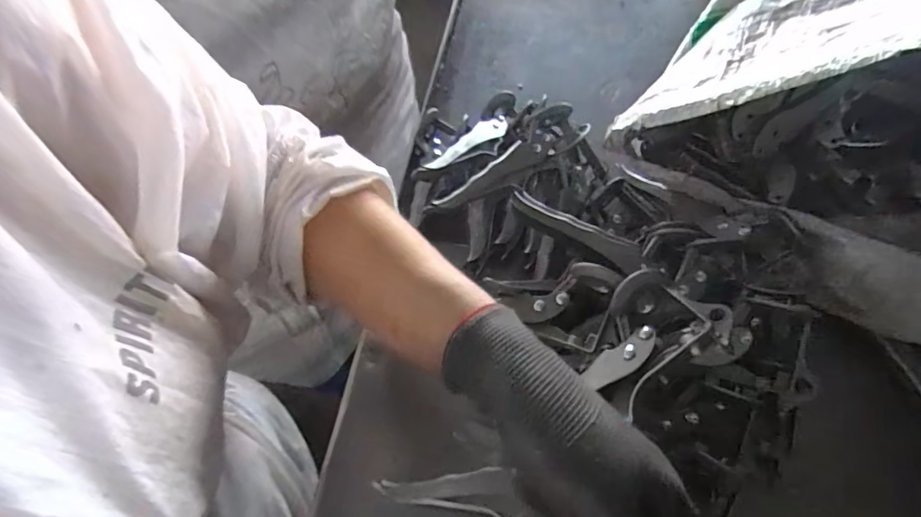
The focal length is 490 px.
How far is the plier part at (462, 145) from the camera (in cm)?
46.6
